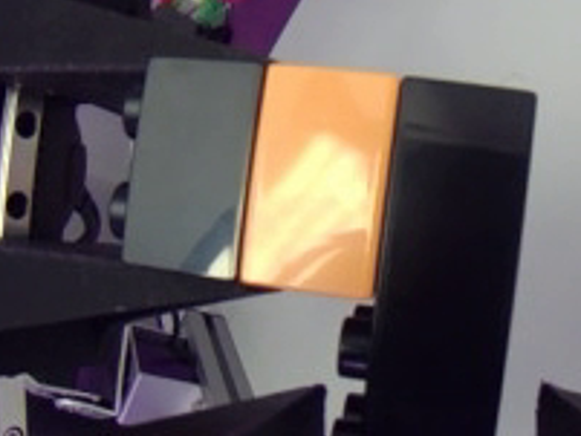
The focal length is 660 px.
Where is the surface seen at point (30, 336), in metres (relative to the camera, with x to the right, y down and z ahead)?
(-0.061, 0.026, 0.143)

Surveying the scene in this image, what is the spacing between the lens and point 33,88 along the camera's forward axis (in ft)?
0.471

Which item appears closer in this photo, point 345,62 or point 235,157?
point 235,157

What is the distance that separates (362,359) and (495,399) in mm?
20

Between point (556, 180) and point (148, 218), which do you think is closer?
point (148, 218)

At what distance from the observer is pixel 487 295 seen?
0.084 m

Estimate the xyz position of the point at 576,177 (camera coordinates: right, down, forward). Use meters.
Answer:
(0.141, -0.021, 0.304)

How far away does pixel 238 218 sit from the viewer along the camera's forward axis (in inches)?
3.64

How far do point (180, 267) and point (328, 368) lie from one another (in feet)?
1.200

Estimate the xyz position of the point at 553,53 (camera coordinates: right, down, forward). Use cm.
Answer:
(14.6, -9.5, 34.4)

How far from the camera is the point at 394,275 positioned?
0.286 feet

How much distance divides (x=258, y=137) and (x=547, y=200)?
0.263 meters

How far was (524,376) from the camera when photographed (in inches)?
11.72

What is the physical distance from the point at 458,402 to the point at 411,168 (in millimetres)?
33

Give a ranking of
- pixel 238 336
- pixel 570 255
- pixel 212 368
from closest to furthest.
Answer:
pixel 570 255
pixel 212 368
pixel 238 336

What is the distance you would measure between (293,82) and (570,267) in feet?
0.807

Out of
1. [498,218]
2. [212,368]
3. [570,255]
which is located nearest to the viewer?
[498,218]

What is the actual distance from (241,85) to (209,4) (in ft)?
2.995

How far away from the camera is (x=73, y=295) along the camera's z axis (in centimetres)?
11.5

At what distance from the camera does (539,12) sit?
0.364 metres

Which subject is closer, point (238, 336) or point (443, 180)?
point (443, 180)

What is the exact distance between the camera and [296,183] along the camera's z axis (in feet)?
0.296

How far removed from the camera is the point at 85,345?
0.155 metres
